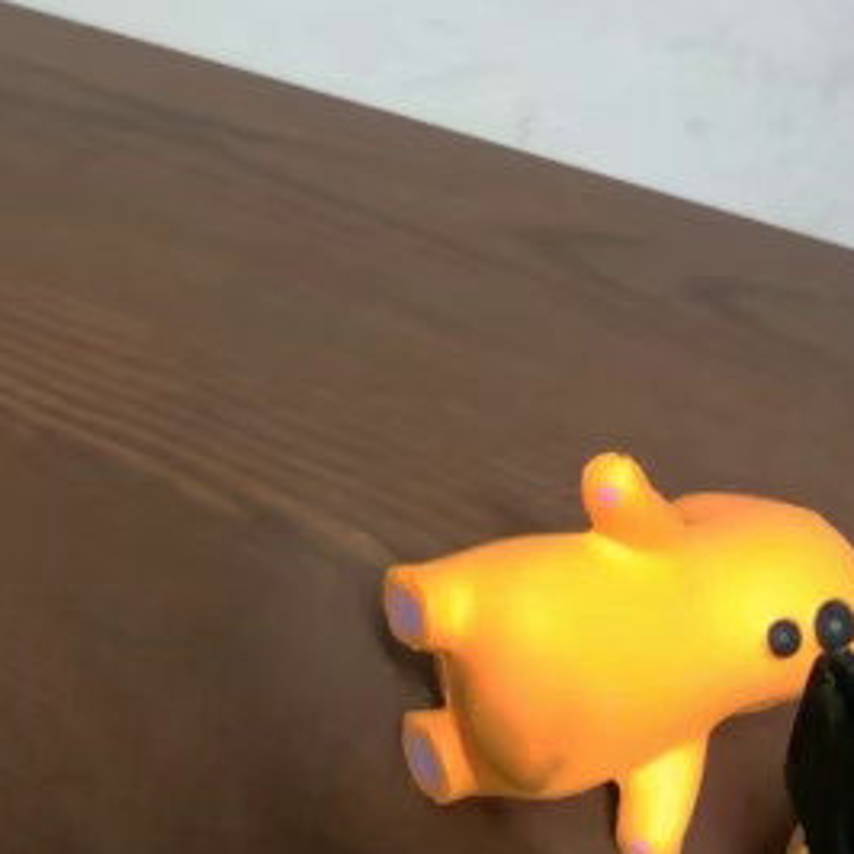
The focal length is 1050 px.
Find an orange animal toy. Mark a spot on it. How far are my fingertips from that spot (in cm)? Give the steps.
Where the fingertips would meet: pixel (271, 711), depth ≈ 9.5 cm
Orange animal toy: pixel (627, 662), depth ≈ 24.4 cm
Ahead = object depth - fingertip depth = 24.4 - 9.5 = 14.9 cm
Right of the fingertips ≈ 8.2 cm
Down from the fingertips ≈ 4.2 cm
Straight-line distance = √(ahead² + right² + down²) = √(14.9² + 8.2² + 4.2²) = 17.5 cm
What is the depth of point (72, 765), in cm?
26.2
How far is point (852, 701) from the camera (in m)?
0.086
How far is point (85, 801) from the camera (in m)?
0.256
